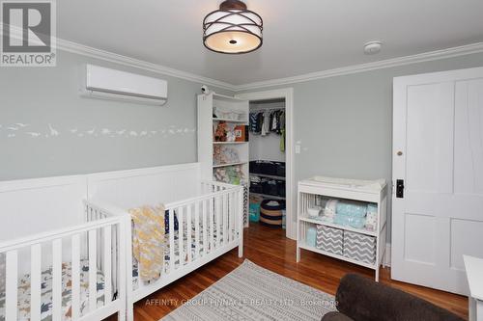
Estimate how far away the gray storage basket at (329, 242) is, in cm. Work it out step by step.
Opposite edges: (330, 226), (330, 253)
True span ≈ 27.5 cm
Apparent span = 253 - 226 = 27 px
Focal length ≈ 250 px
Distance from the camera = focal length · true span / apparent span = 250 · 27.5 / 27 = 254.6 cm
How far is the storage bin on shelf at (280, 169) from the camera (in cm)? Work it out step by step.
Opposite edges: (281, 161), (281, 176)
True span ≈ 23.6 cm
Apparent span = 176 - 161 = 15 px
Distance from the camera = focal length · true span / apparent span = 250 · 23.6 / 15 = 393.3 cm
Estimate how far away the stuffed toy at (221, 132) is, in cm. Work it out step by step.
Opposite edges: (220, 120), (220, 141)
True span ≈ 30.2 cm
Apparent span = 141 - 120 = 21 px
Distance from the camera = focal length · true span / apparent span = 250 · 30.2 / 21 = 359.5 cm
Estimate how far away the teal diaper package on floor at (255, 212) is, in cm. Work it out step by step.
Opposite edges: (254, 202), (253, 222)
True span ≈ 33.6 cm
Apparent span = √((254 - 253)² + (222 - 202)²) = 20 px
Distance from the camera = focal length · true span / apparent span = 250 · 33.6 / 20 = 420.0 cm
